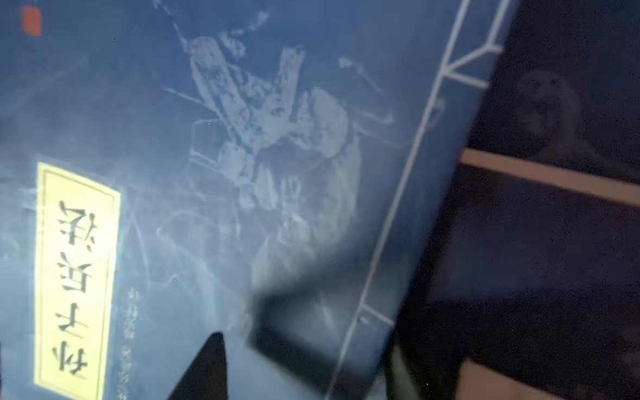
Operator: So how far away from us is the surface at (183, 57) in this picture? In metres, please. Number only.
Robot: 0.085
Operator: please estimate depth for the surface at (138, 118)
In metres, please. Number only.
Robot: 0.095
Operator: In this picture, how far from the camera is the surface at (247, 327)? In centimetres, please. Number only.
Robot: 10.4
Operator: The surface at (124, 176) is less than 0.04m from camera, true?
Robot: no
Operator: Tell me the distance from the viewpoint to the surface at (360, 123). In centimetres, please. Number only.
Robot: 7.4
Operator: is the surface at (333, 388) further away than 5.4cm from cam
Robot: yes
